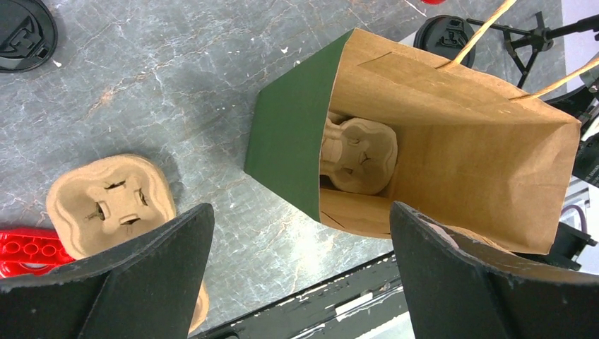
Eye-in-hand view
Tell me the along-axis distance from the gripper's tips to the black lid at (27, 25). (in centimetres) 24.5 centimetres.
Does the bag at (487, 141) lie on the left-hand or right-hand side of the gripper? Right.
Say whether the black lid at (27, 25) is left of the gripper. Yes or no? Yes.
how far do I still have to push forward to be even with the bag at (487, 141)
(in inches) 5.3 inches.
